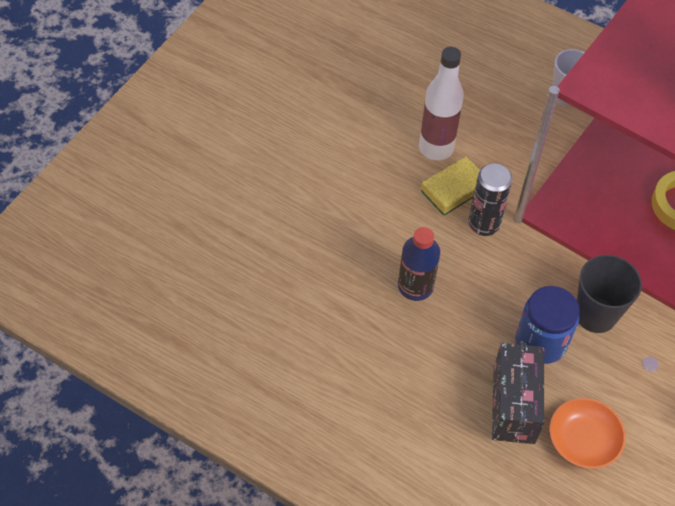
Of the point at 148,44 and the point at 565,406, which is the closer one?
the point at 565,406

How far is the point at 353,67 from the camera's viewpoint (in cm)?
207.0

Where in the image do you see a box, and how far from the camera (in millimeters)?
(518, 393), 1653 millimeters

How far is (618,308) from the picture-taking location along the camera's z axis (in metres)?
1.70

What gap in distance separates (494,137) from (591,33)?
1.028 feet

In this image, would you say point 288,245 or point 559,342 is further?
point 288,245

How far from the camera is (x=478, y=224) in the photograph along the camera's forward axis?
185.9cm

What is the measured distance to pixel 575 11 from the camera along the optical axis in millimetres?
3431

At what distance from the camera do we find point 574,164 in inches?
76.88

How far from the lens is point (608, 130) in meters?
1.99

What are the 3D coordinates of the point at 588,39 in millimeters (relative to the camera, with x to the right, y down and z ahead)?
(456, -389, 2122)

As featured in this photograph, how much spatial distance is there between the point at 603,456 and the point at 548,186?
47.4 centimetres

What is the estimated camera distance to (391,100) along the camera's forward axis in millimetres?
2032

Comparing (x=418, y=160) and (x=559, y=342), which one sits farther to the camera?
(x=418, y=160)

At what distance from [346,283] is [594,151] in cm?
49.3

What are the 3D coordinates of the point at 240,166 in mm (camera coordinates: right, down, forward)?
(-161, -144, 1947)

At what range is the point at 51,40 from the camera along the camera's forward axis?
10.880ft

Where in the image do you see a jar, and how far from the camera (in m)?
(548,321), 1.681 m

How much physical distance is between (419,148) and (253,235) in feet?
1.07
